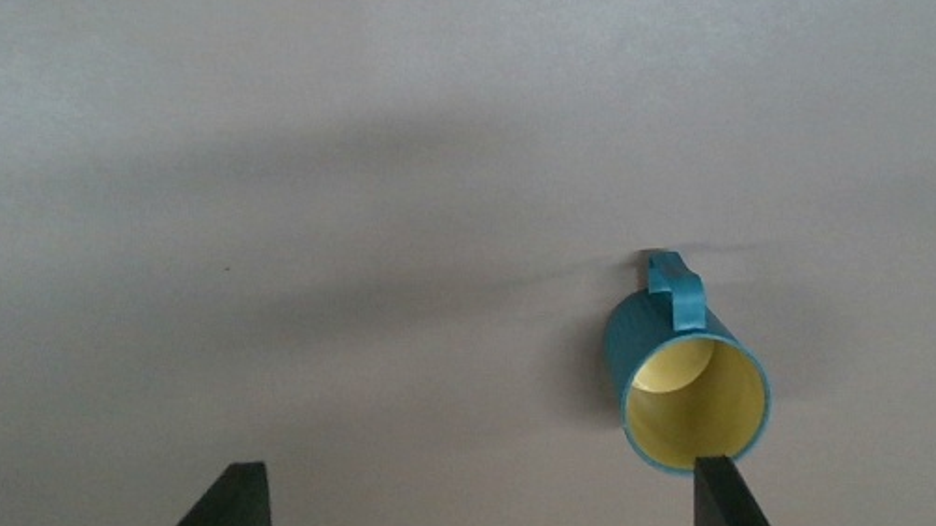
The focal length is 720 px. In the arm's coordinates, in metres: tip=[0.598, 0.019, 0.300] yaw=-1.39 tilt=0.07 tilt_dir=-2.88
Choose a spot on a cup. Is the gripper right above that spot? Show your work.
Cup: pixel (688, 387)
Going straight down, the gripper lands at: (509, 212)
Gap right in the picture ≈ 0.117 m
Gap up in the picture ≈ -0.117 m
Picture right, in the arm's axes = (cos(yaw), sin(yaw)) = (cos(-1.39), sin(-1.39)) = (0.180, -0.984)
Picture up, in the arm's axes = (-sin(yaw), cos(yaw)) = (0.984, 0.180)
Move = gap right × picture right + gap up × picture up = 0.117 × (0.180, -0.984) + (-0.117) × (0.984, 0.180) = (-0.094, -0.136) m
Goal = tip + move = (0.598, 0.019) + (-0.094, -0.136) = (0.504, -0.117) m
Distance to move = √((-0.094)² + (-0.136)²) = 0.165 m
Lined up (within 0.02 m)? 0.165 ≥ 0.02, so no
